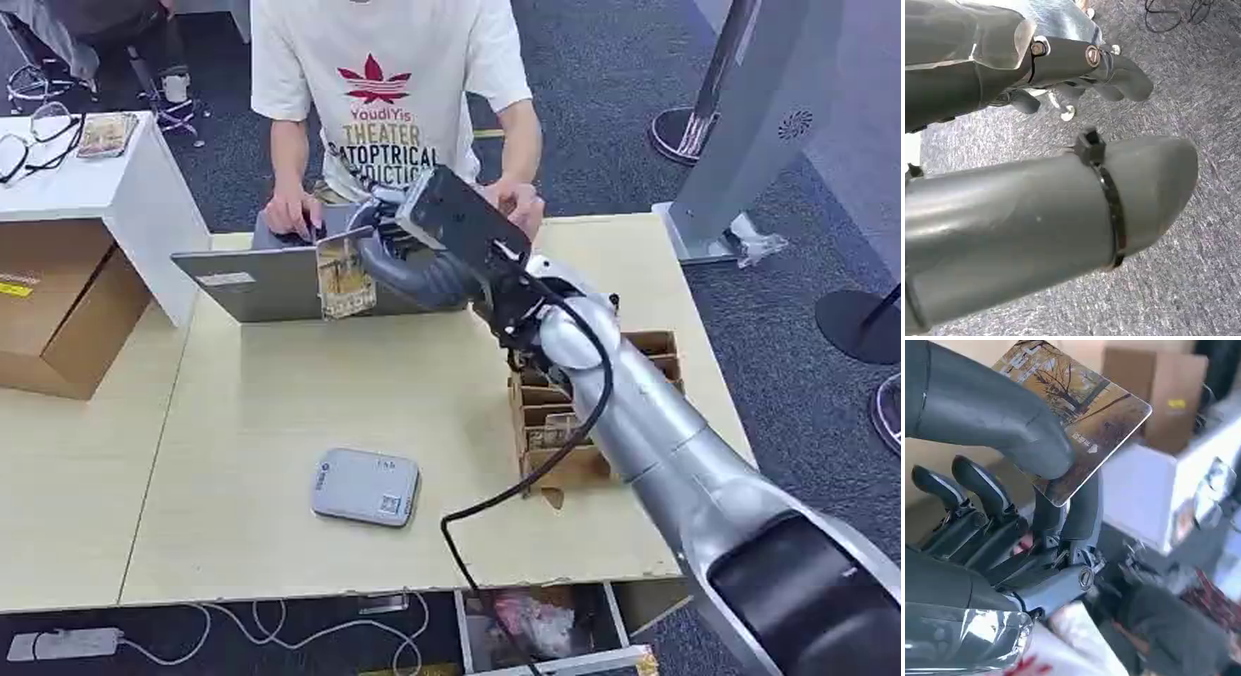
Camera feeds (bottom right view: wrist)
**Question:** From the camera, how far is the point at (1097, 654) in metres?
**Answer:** about 0.786 m

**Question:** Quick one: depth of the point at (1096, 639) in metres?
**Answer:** about 0.816 m

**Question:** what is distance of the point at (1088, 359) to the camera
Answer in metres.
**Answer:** about 0.637 m

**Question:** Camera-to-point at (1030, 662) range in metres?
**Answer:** about 0.750 m

